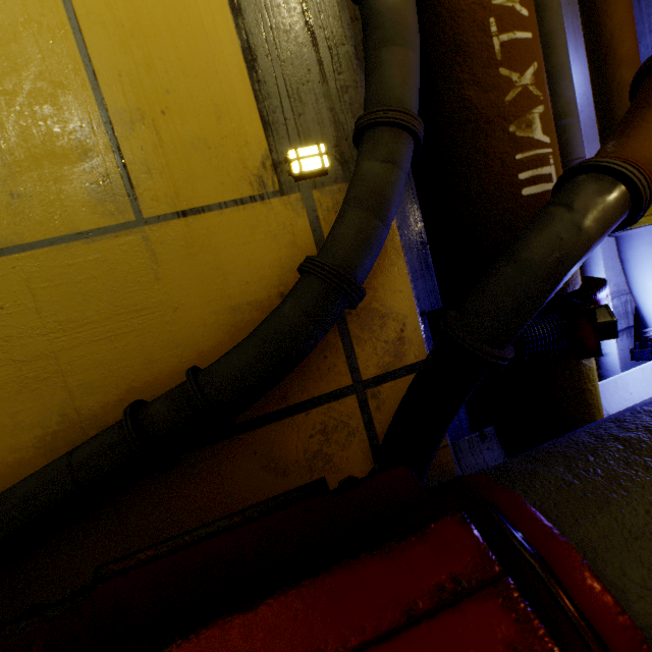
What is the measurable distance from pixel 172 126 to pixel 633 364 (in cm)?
375

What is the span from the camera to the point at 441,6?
1.54m

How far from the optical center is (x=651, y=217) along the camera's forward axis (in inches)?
85.6

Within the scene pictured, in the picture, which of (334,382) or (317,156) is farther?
(334,382)

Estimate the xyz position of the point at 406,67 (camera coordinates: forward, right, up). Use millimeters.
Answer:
(1415, 352, 1121)

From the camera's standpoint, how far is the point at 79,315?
1.44 m

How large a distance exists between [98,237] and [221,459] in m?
1.18

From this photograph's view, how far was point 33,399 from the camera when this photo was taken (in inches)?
56.1

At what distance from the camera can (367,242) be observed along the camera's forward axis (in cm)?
141

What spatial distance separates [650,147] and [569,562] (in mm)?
1477

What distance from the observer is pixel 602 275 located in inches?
83.3

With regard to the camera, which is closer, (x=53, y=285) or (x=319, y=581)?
(x=319, y=581)

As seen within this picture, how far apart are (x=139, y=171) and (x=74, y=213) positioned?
33cm

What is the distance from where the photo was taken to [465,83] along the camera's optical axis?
1.58 meters

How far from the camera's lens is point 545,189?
5.31 feet

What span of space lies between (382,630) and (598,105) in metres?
3.14

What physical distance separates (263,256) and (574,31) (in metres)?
2.95

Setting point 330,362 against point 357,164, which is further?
point 330,362

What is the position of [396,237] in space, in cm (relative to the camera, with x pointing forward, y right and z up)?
(175, 38, 47)

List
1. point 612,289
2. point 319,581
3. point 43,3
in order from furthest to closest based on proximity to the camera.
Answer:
point 612,289 > point 43,3 > point 319,581

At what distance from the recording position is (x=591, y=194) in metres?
1.19

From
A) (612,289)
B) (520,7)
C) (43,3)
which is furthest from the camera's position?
(612,289)

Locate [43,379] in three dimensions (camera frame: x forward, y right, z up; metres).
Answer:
(1.43, -1.24, -0.23)
